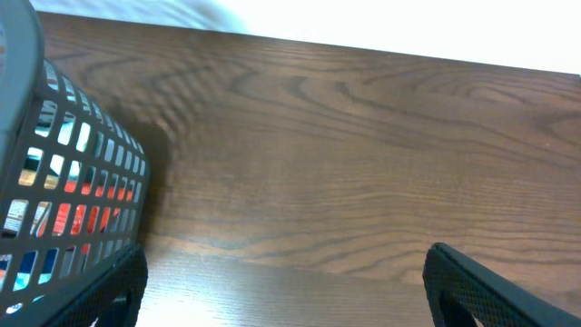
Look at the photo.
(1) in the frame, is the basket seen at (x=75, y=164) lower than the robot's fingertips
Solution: No.
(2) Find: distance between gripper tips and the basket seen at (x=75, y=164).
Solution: Roughly 9 inches.
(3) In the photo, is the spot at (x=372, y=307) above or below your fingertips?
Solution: Below.
